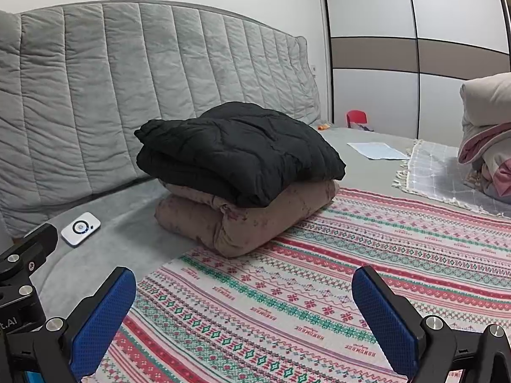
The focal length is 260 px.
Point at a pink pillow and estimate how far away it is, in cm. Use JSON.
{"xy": [233, 231], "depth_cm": 41.5}
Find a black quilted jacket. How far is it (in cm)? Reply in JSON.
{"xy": [242, 153], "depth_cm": 36.7}
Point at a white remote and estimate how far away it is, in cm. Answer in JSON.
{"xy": [85, 225], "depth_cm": 52.4}
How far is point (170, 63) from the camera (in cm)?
74.3
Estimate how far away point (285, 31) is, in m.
1.43
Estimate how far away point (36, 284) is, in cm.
35.3
